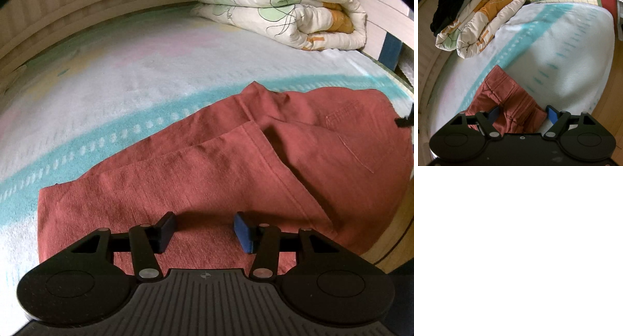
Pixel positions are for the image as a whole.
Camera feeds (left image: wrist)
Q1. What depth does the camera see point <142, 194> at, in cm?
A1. 16.5 centimeters

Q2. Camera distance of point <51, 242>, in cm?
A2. 14.3 centimeters

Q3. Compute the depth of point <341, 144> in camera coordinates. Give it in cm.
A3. 18.3 centimeters

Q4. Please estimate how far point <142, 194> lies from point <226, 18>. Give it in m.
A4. 0.727 meters

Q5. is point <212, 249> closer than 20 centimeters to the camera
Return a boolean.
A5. true

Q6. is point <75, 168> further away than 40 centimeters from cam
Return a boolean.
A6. false

